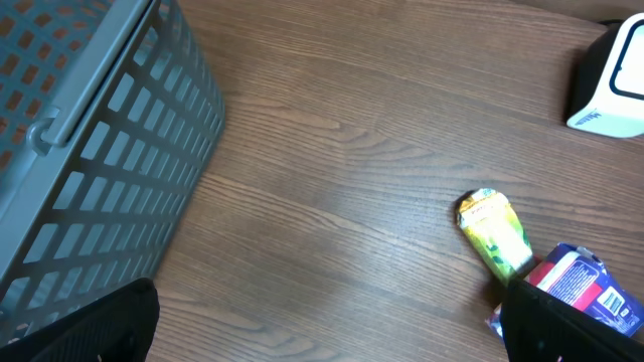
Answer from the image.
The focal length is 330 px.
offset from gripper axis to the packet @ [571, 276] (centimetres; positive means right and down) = +25.2, +15.8
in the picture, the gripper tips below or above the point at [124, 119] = below
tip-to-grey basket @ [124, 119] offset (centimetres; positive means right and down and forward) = -14.2, -1.0, +15.7
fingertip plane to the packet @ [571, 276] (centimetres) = 18.3
